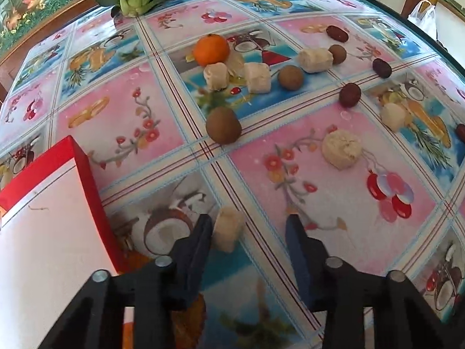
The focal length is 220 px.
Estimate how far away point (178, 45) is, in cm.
21.6
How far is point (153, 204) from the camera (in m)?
0.13
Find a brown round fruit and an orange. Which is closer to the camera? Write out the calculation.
Brown round fruit: at (223, 125), depth ≈ 13.9 cm
Orange: at (211, 49), depth ≈ 17.3 cm
Depths: 13.9 < 17.3
Closer: brown round fruit
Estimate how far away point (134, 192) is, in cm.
13.5
